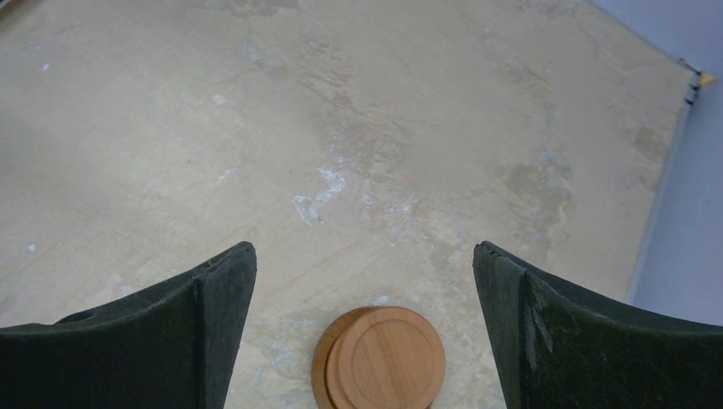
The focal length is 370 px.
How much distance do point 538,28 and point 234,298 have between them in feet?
1.679

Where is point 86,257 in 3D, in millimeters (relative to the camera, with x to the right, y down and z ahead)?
(-236, 39, 307)

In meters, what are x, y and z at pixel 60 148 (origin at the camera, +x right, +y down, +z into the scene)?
(-0.270, -0.054, 0.321)

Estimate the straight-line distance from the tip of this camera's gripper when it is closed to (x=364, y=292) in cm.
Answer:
21.0

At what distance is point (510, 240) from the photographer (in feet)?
1.298

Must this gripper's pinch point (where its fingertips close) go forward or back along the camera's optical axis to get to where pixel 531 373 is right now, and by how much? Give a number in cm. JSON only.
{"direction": "back", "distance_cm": 5.1}

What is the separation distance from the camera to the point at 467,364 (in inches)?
14.03

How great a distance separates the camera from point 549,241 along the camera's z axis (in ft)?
1.331

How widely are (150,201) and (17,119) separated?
0.434ft

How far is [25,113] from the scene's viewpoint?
0.321 metres

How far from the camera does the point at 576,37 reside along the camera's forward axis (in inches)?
19.08

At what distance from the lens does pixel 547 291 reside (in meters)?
0.091

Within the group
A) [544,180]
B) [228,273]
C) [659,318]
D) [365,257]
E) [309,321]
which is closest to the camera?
[659,318]

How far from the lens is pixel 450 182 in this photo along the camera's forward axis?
39.6 centimetres

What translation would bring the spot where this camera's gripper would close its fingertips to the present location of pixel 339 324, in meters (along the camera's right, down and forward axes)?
(-0.023, 0.084, 0.172)

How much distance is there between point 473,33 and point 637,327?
45.9 centimetres

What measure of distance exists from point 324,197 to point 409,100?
14.6 centimetres

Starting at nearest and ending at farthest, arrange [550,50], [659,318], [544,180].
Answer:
1. [659,318]
2. [544,180]
3. [550,50]

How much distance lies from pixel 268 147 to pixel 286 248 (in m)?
0.100

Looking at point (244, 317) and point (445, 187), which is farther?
point (445, 187)

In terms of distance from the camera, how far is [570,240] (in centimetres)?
41.2

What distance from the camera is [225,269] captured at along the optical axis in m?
0.118

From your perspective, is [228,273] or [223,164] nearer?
[228,273]

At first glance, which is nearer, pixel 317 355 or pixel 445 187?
pixel 317 355

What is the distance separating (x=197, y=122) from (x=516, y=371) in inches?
13.61

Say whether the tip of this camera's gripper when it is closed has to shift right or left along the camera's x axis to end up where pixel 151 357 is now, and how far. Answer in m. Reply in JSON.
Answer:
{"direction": "left", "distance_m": 0.044}

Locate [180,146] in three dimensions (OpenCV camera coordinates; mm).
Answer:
(-175, -60, 343)
